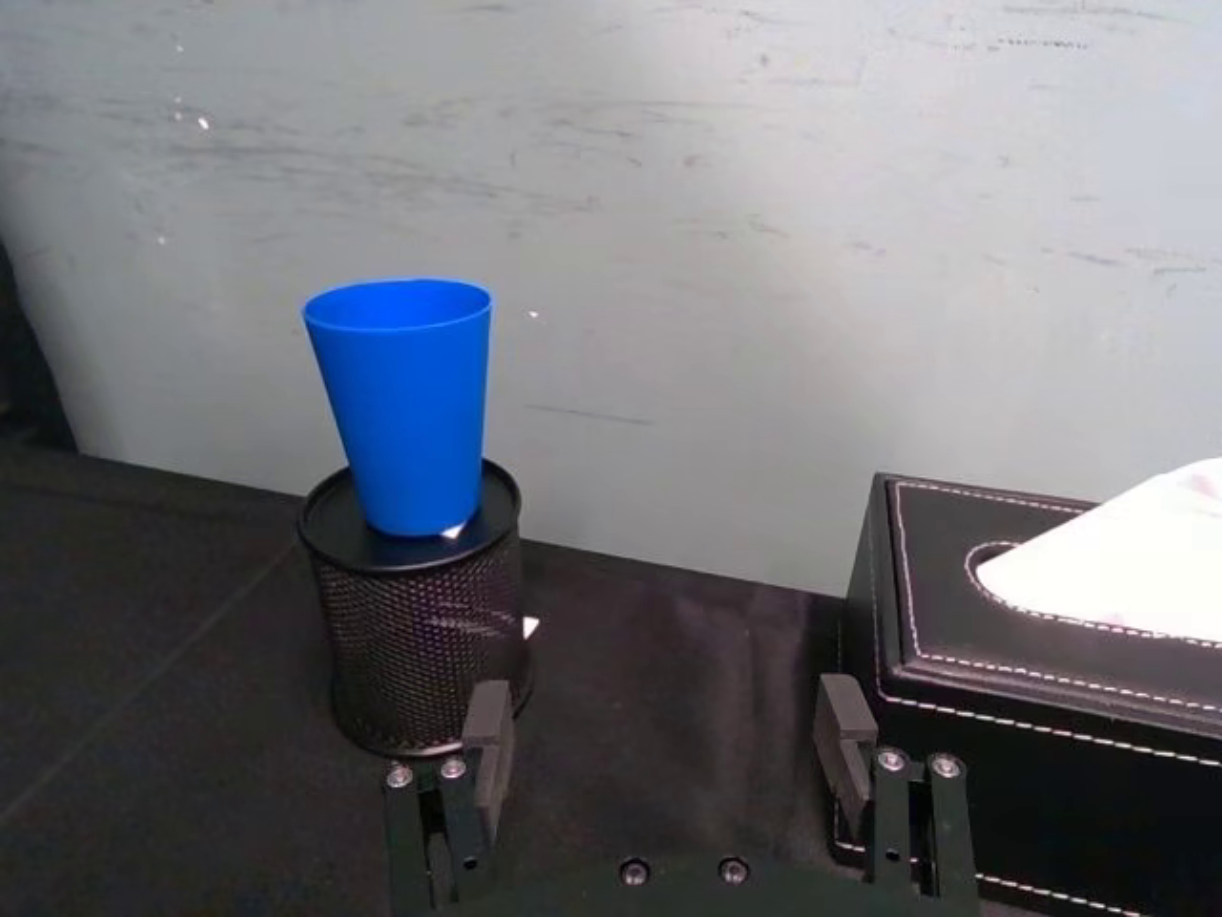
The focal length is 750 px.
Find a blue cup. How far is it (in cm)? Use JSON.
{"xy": [401, 344], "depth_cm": 23.1}
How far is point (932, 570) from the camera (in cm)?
26.9
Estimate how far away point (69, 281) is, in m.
0.818
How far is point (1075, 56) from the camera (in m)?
0.466
